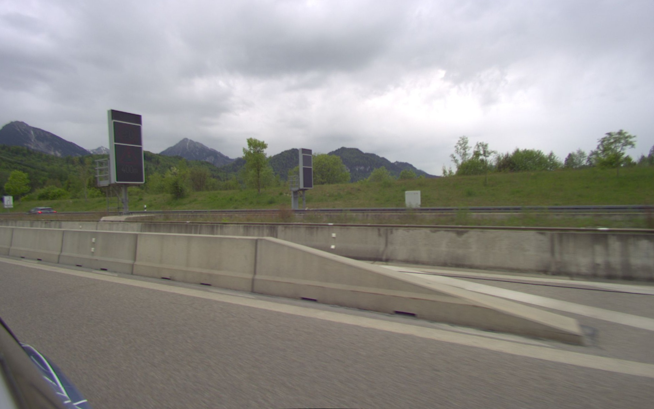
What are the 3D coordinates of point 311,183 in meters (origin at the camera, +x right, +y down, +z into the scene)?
(-0.86, -1.65, 28.64)

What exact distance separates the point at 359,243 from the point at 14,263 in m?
9.72

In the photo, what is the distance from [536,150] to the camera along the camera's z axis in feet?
135

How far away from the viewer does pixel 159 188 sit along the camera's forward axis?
56.0 meters

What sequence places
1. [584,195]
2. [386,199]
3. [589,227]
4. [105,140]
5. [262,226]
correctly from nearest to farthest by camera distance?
[589,227]
[262,226]
[105,140]
[584,195]
[386,199]

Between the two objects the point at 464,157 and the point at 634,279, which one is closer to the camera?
the point at 634,279

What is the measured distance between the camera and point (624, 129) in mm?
27395

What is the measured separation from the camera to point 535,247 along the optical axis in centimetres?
696

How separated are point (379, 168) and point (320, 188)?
976cm

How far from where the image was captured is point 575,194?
984 inches

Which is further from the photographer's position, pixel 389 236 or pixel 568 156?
pixel 568 156

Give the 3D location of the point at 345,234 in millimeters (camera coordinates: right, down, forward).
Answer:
(623, 817, 9155)

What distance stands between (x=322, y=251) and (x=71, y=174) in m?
80.3

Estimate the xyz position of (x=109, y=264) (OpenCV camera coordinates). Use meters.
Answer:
(-4.94, 1.39, 7.91)

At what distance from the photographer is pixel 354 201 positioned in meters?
32.5

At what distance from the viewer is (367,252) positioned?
871 cm

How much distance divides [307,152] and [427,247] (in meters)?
21.2

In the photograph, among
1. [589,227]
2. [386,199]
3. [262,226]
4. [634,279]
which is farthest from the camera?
[386,199]

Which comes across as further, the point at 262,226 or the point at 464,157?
the point at 464,157

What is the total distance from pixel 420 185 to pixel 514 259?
2834 cm

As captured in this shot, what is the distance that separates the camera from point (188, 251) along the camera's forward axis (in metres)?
6.61

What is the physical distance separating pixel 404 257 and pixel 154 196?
174 feet

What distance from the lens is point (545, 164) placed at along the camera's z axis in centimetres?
4007
